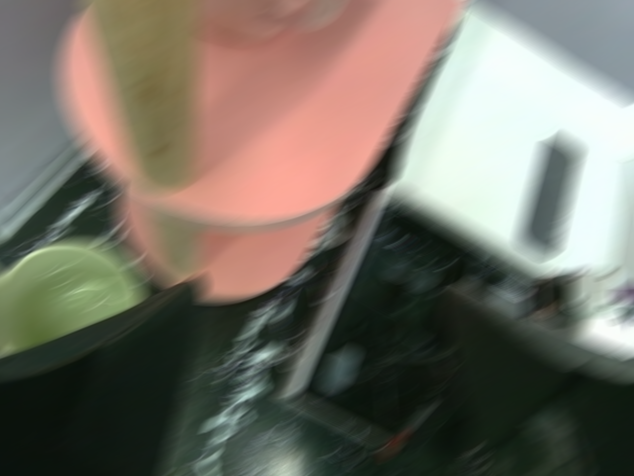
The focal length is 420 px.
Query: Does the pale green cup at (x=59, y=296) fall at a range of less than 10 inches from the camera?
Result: no
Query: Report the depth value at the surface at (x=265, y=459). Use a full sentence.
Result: The estimated depth of the surface at (x=265, y=459) from the camera is 13.7 inches.
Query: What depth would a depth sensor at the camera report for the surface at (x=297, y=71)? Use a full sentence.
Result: The range from the camera to the surface at (x=297, y=71) is 9.8 inches.
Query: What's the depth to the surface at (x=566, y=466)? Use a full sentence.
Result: The surface at (x=566, y=466) appears at a camera distance of 2.9 inches.
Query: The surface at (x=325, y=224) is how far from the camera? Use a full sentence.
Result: From the viewpoint of this photo, the surface at (x=325, y=224) is 17.2 inches away.
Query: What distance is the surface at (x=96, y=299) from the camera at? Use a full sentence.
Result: Measured from the camera, the surface at (x=96, y=299) is 13.8 inches away.
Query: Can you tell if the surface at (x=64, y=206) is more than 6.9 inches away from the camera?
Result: yes
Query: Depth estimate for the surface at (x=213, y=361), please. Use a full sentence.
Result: Looking through the camera, the surface at (x=213, y=361) is about 14.4 inches away.
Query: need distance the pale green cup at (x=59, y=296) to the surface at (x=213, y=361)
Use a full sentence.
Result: In the real scene, the pale green cup at (x=59, y=296) and the surface at (x=213, y=361) are separated by 5.2 inches, point to point.
